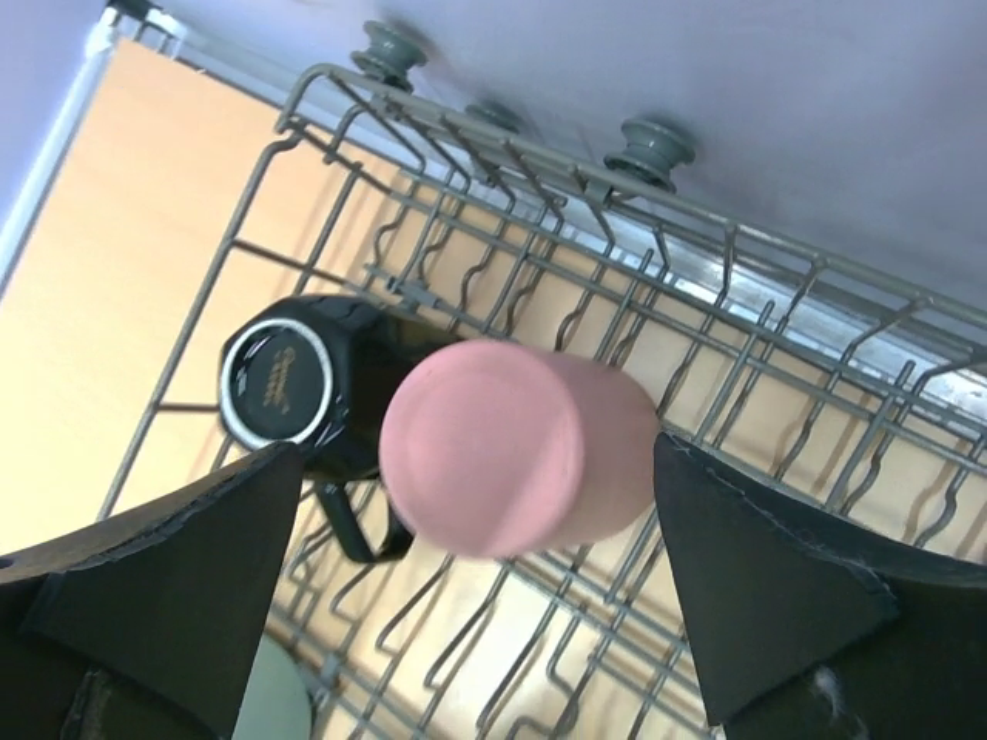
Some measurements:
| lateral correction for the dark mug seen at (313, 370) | left by 5.7 cm |
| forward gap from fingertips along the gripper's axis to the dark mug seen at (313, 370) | 5.4 cm |
